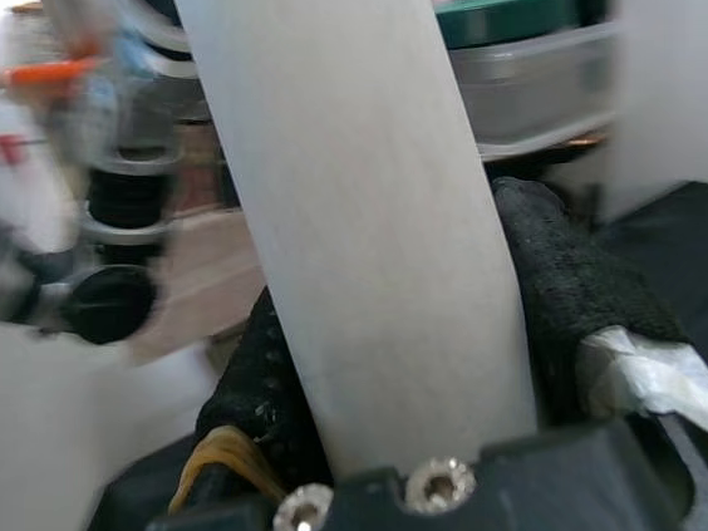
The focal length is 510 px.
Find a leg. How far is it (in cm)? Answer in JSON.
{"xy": [348, 186], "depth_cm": 5.8}
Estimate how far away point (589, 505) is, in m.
0.051
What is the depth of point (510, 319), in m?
0.064
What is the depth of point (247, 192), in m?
0.064
